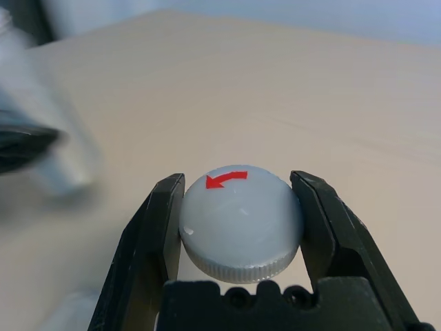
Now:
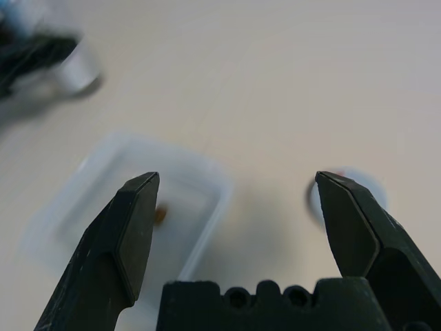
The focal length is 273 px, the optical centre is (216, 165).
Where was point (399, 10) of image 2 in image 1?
[360, 175]
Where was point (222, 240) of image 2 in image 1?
out of view
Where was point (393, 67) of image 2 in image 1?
hidden
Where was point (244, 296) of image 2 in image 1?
on the gripper
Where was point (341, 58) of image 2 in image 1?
hidden
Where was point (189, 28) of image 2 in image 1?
[175, 152]
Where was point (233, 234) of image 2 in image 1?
out of view
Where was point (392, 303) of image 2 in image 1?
on the gripper
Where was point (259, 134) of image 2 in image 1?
hidden
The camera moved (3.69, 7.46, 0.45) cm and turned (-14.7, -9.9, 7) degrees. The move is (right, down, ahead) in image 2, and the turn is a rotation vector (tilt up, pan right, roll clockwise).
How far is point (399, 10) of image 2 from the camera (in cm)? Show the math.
In image 1: (360, 175)
Lens distortion: small
Without the rotation = (360, 175) rotated by (14.7, 9.9, -7) degrees = (429, 77)
Parallax in y = 77 - 10 = 67 px
Pixels from centre = 77 - 165 = -88 px
Depth = (focal length × move down - pixels from centre × move ahead) / parallax = (273 × 7.46 - (-88) × 0.45) / 67 = (2036.58 - (-39.6)) / 67 = 2076.18 / 67 = 31.0 cm
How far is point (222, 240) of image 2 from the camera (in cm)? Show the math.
In image 1: out of view, so can't triangulate
Estimated depth ≈ 19.0 cm
